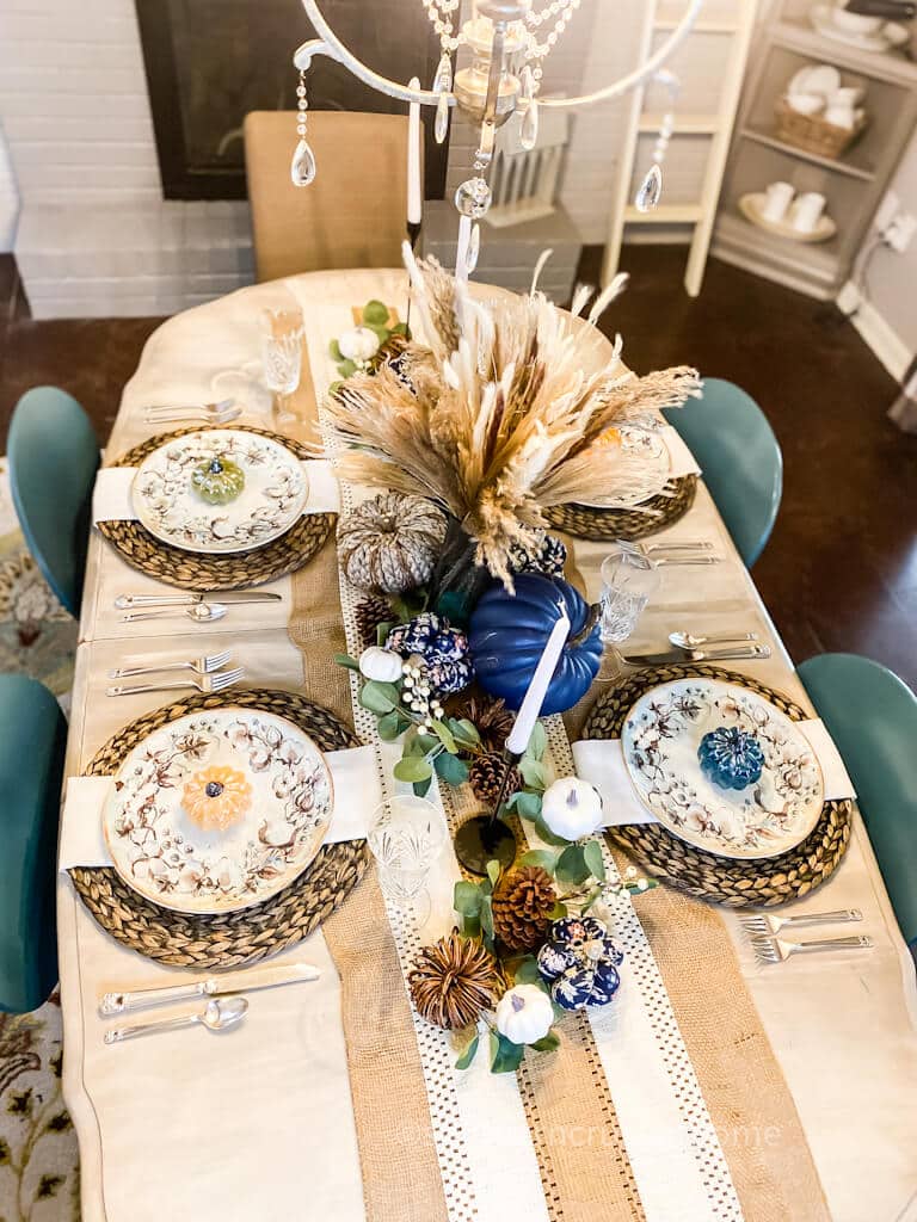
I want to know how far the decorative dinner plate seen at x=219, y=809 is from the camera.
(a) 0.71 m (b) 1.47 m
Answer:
b
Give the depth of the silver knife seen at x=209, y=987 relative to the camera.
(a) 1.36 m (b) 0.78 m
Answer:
a
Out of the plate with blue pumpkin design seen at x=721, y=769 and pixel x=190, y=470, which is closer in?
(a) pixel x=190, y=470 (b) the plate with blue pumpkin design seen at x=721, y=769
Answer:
b
